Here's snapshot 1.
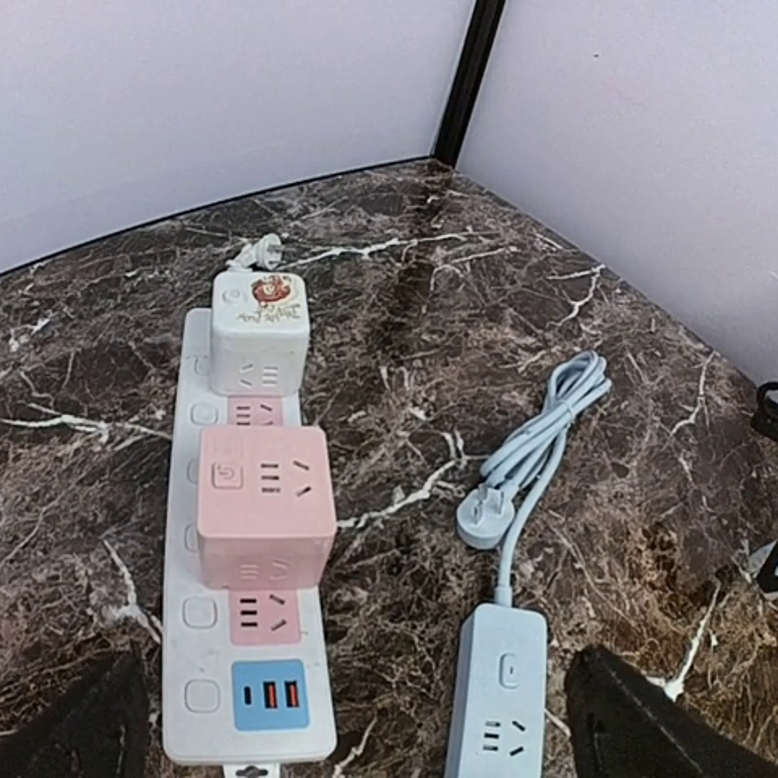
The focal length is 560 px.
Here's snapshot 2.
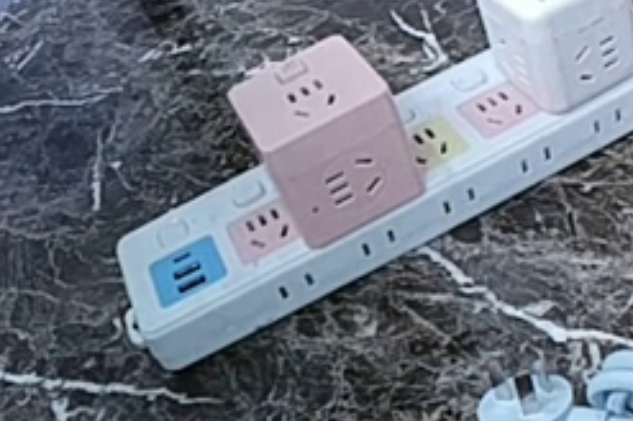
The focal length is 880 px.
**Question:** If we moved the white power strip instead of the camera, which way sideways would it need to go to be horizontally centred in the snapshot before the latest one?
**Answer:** right

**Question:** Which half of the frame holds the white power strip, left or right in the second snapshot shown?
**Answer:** left

